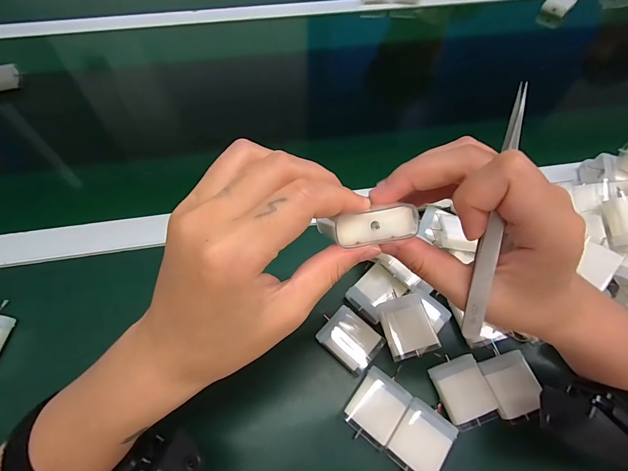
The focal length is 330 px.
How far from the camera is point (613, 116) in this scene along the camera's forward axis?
1.489 m

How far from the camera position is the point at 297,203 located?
0.429 feet

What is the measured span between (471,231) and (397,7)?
64.7 centimetres

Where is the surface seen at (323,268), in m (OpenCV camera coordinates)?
(0.004, 0.016, 0.160)

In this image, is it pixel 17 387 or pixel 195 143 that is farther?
pixel 195 143

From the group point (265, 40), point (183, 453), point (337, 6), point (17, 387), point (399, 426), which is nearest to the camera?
point (183, 453)

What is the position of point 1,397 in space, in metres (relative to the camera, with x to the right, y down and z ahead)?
(-0.290, 0.150, 0.307)

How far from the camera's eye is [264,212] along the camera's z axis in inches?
5.02

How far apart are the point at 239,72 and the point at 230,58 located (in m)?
0.094

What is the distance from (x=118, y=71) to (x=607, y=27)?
2.105 m

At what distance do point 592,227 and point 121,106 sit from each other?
1.927 meters

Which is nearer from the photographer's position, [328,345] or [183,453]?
[183,453]

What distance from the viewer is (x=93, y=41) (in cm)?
142.7

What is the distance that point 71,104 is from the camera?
152.5cm

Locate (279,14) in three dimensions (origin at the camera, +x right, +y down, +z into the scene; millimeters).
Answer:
(-66, -427, 639)

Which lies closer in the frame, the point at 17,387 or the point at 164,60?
the point at 17,387

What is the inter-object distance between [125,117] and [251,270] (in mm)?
1932

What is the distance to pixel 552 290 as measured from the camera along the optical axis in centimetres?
16.2

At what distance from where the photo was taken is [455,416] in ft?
0.908

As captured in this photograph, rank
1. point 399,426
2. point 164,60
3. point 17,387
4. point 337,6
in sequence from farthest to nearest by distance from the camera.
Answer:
point 164,60 > point 337,6 > point 17,387 > point 399,426

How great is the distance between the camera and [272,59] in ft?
6.240

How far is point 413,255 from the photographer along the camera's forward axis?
170mm

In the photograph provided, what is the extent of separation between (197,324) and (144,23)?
2.275 feet
